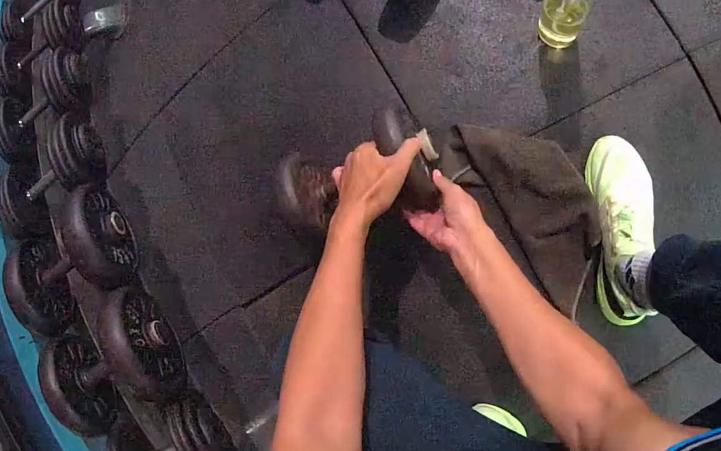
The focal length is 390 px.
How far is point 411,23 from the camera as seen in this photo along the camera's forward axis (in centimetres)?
61.3

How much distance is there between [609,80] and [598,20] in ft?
0.37

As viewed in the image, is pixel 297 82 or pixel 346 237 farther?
pixel 297 82

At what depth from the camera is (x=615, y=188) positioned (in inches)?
18.36

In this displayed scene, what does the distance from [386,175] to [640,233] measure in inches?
14.53

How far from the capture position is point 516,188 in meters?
0.57

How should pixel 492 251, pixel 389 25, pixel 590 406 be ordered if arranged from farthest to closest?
pixel 389 25 → pixel 492 251 → pixel 590 406

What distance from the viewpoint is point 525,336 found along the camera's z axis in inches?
13.22

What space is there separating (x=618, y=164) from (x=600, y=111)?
0.385 ft

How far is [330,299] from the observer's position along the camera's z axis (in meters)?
0.39

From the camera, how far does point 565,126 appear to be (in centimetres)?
54.4

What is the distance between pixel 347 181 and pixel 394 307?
0.28 meters

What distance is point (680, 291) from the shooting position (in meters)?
0.29

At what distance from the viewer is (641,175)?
1.550 ft

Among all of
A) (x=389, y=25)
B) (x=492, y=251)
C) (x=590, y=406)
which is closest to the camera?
(x=590, y=406)

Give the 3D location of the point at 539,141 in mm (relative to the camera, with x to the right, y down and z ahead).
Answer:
(278, -137, 559)

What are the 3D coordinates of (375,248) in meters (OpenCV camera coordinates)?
(0.029, 0.042, 0.720)

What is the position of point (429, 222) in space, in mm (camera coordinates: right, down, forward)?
(93, -4, 523)

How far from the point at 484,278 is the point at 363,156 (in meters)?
0.21

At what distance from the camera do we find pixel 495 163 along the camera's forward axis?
0.58 meters

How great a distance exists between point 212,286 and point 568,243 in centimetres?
61.0

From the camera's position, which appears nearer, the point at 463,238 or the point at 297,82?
the point at 463,238
